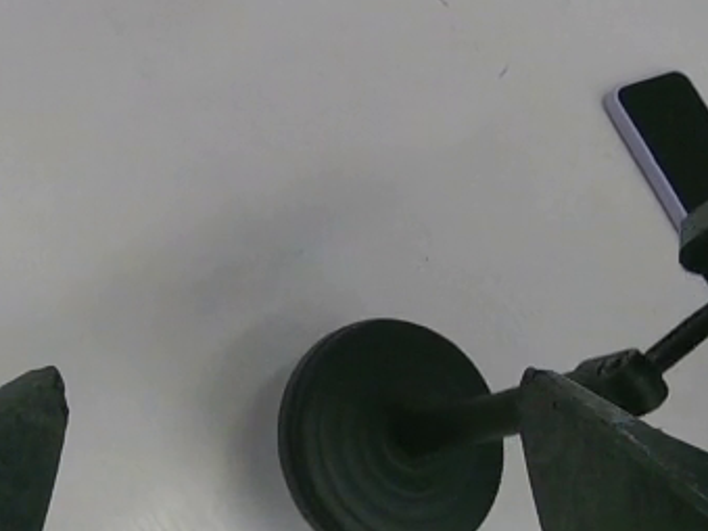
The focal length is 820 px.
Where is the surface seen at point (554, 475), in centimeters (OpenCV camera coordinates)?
(3.2, 3.3, 13.1)

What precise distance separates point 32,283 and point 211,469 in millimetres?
133

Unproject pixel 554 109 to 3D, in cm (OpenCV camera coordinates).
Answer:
(13.6, -10.5, 57.0)

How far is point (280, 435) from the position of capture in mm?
387

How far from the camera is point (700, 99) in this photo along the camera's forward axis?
0.602 metres

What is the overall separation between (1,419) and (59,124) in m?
0.371

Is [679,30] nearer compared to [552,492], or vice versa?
[552,492]

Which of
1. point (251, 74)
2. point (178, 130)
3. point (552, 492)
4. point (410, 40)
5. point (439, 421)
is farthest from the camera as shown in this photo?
point (410, 40)

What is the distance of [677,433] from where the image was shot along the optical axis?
50.1 centimetres

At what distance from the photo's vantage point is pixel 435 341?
0.415m

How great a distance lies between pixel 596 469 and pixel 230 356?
336 mm

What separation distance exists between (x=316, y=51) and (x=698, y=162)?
0.273 metres

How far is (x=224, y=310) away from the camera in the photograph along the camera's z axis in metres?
0.442

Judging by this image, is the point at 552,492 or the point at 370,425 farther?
the point at 370,425

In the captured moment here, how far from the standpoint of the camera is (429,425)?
1.224 ft

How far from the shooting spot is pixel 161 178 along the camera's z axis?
46.0 cm

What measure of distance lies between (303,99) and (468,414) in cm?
24.4

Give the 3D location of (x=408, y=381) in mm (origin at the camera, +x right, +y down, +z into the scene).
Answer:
(26, 57, 402)

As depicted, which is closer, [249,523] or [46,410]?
[46,410]

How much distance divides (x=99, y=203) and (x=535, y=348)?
0.265 metres

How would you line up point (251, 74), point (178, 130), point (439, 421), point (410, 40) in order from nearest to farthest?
1. point (439, 421)
2. point (178, 130)
3. point (251, 74)
4. point (410, 40)

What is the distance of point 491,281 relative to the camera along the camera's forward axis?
50.2cm

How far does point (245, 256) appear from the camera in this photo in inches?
18.00
